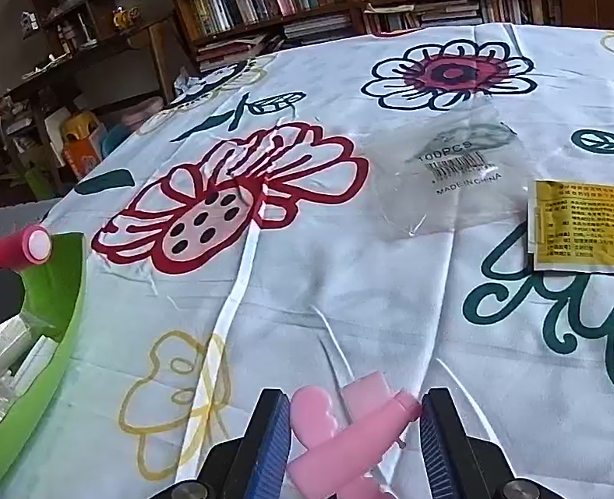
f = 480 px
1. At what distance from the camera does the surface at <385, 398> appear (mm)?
123mm
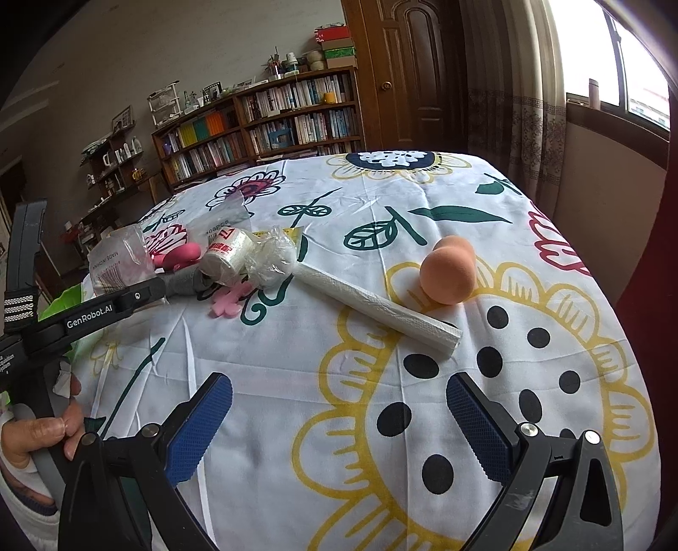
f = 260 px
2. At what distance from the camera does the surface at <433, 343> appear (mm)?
144mm
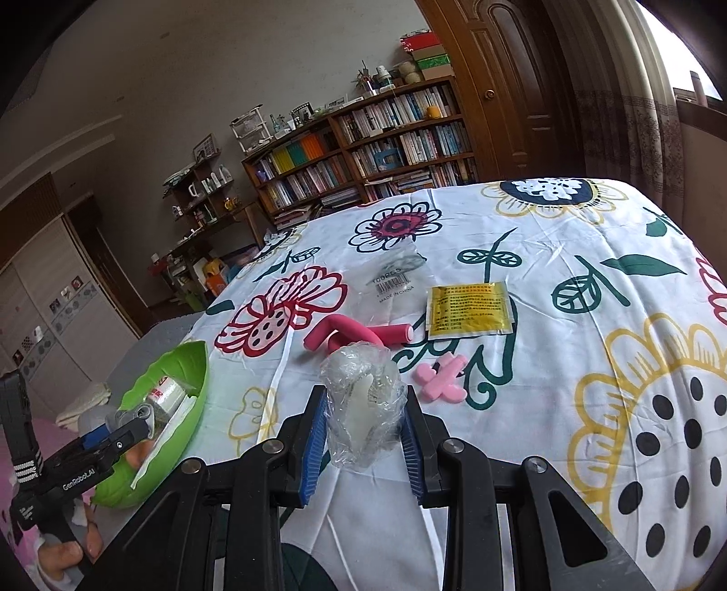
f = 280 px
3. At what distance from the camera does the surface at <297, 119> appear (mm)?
1552mm
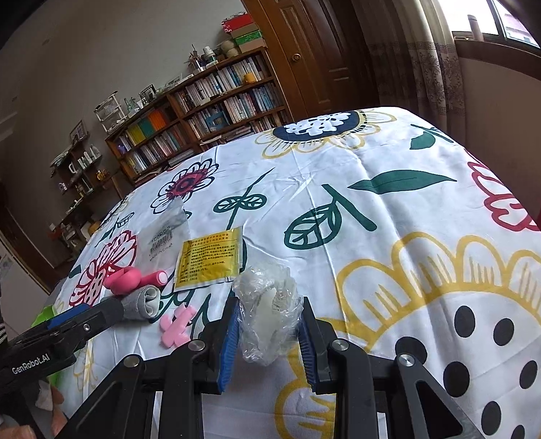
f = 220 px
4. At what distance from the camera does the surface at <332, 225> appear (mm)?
176mm
